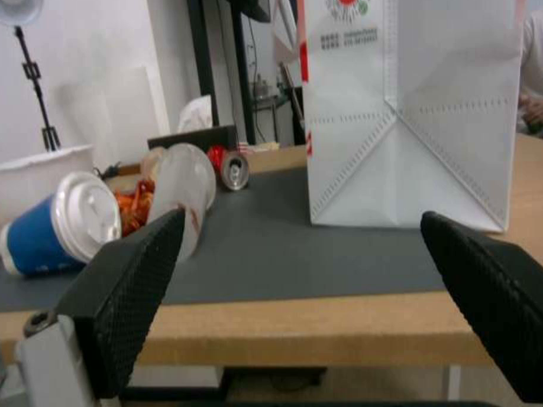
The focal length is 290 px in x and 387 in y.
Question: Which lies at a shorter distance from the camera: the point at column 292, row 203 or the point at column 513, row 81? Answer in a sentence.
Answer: The nearer to the camera, of the point at column 292, row 203 and the point at column 513, row 81, is the point at column 513, row 81.

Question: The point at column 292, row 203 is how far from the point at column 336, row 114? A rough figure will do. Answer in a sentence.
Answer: The point at column 336, row 114 and the point at column 292, row 203 are 13 cm apart.

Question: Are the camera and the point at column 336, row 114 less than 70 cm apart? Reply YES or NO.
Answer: YES

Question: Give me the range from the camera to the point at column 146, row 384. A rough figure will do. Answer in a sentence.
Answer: The estimated depth of the point at column 146, row 384 from the camera is 114 cm.

